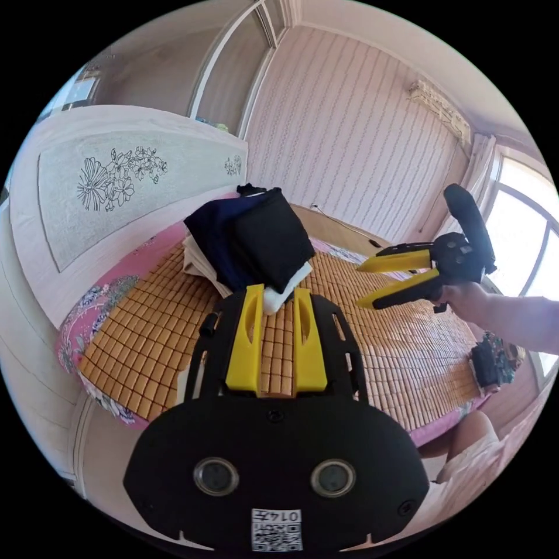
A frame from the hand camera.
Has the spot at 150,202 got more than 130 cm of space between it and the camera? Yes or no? No
